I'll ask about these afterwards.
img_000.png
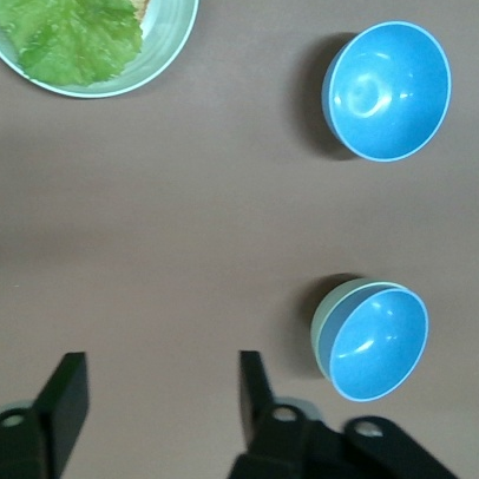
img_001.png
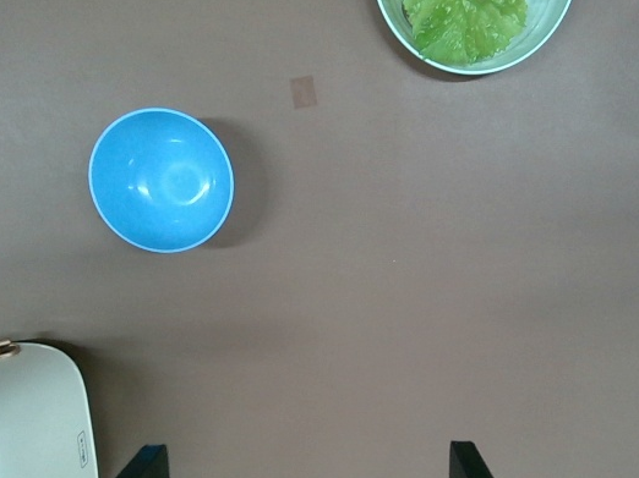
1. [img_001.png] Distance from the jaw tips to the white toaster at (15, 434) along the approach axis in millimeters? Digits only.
240
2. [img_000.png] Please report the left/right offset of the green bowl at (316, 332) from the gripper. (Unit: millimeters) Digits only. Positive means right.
+147
